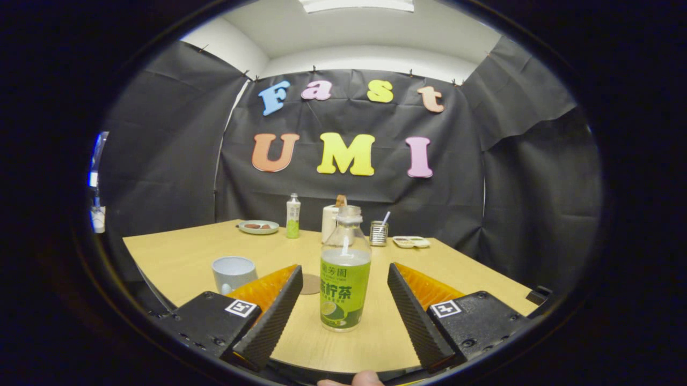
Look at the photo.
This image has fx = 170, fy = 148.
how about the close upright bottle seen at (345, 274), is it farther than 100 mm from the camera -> Yes.
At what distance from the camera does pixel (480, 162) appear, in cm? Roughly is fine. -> The camera is 80 cm from pixel (480, 162).
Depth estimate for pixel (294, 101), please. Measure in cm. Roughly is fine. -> Somewhere near 101 cm.
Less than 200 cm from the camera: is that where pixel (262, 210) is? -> Yes.
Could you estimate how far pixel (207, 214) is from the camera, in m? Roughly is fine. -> Roughly 0.91 m from the viewpoint.
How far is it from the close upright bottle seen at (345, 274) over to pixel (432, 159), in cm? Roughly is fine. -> Estimated: 93 cm.
